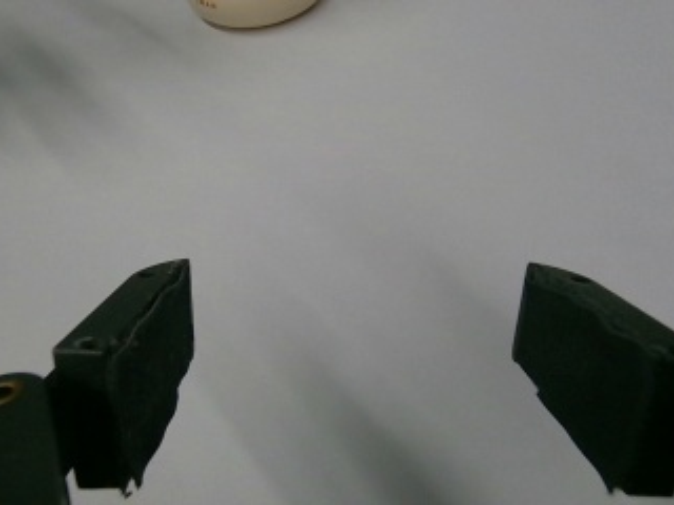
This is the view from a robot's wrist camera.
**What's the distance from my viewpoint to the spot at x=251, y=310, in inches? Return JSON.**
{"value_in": 7}

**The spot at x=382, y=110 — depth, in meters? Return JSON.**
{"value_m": 0.25}

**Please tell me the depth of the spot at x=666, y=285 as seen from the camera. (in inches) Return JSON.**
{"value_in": 7}

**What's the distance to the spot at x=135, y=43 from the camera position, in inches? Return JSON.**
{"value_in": 12}

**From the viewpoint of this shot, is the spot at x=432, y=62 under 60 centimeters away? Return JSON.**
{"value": true}

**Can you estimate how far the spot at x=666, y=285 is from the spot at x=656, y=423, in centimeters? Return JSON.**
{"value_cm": 13}

